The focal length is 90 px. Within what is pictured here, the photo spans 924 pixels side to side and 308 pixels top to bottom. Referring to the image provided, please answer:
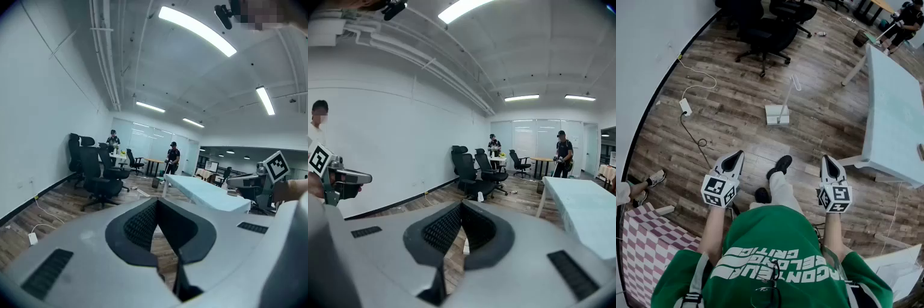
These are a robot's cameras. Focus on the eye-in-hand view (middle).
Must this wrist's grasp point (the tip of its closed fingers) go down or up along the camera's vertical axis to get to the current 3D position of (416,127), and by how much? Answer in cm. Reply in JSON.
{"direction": "up", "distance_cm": 60.9}

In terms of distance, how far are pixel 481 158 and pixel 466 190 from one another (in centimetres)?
106.8

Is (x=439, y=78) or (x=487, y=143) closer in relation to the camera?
(x=439, y=78)

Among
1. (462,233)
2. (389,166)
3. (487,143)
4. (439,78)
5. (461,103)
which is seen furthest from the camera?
(487,143)

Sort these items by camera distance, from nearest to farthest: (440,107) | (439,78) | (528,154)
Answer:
(439,78) < (440,107) < (528,154)

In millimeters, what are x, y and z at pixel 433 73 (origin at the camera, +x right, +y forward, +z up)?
(-611, 1526, 1717)

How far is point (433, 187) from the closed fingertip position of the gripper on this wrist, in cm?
228.5

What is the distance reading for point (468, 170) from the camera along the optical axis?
1.707 metres

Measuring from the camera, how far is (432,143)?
6.827 feet

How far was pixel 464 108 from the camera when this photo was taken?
2.969 m

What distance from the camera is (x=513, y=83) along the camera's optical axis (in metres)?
2.578

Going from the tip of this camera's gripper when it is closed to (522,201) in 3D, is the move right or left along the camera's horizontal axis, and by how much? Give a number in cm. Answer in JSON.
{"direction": "right", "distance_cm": 126.5}

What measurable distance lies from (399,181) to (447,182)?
1.318 metres

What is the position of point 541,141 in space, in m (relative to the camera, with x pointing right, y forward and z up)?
(3.287, 3.045, 0.554)

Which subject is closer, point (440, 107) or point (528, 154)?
point (440, 107)

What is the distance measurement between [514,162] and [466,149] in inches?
93.82

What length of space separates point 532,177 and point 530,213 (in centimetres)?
208.0

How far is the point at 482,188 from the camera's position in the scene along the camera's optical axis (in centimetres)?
139.9

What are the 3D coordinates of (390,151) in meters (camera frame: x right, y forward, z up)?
(-1.253, 1.360, 0.053)

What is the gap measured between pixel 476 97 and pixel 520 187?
2999 millimetres

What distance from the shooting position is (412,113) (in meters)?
1.632

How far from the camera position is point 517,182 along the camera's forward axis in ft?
8.197

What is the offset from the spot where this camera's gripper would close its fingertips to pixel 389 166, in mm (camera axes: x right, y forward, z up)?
(-1274, 1241, -168)

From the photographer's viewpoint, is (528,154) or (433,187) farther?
(528,154)

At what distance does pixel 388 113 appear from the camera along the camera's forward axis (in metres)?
1.271

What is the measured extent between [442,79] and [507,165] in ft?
13.425

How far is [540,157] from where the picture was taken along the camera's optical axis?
10.173 feet
